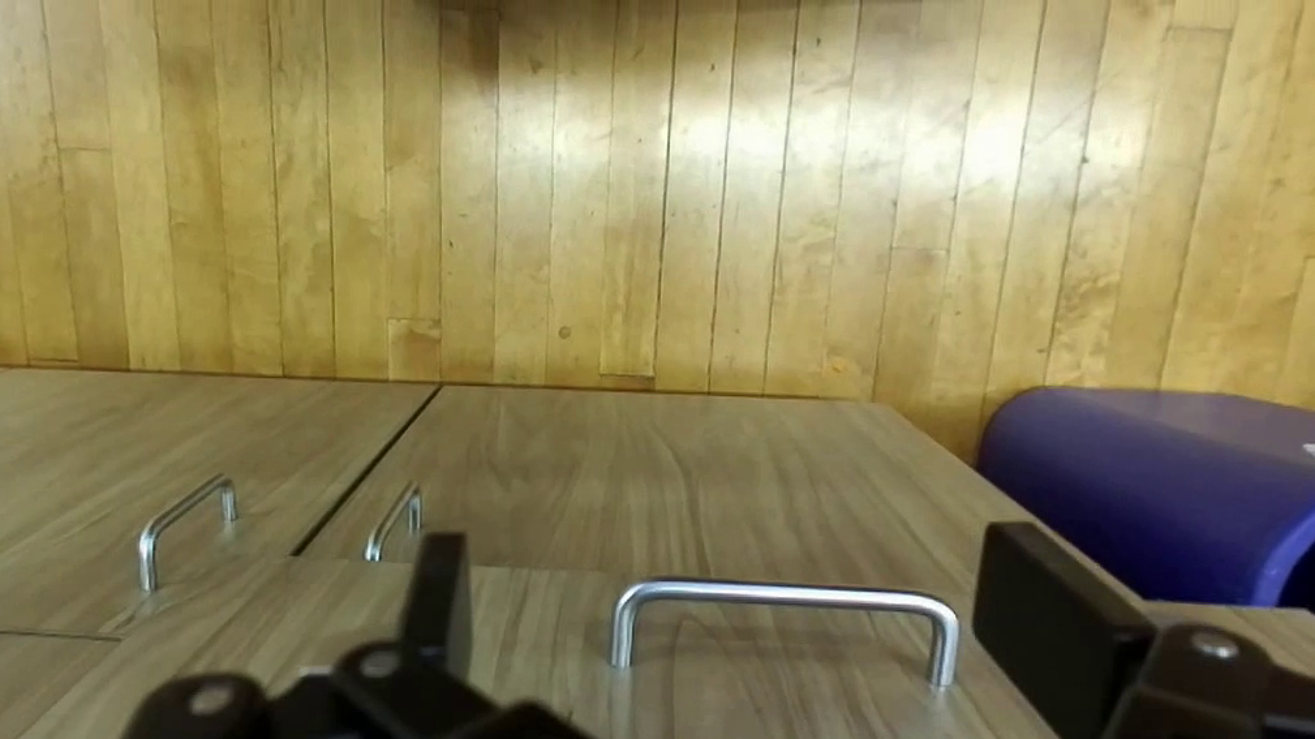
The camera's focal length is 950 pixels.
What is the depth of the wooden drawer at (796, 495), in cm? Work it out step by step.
Real span ≈ 43.3 cm
Edges: (378, 465), (1022, 512)
Span in the image = √((1022 - 378)² + (512 - 465)²) = 646 px
Distance = focal length · real span / span in the image = 950 · 43.3 / 646 = 63.7 cm
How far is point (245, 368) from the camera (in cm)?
104.5
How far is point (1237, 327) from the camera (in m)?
0.969
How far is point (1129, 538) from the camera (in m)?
0.674
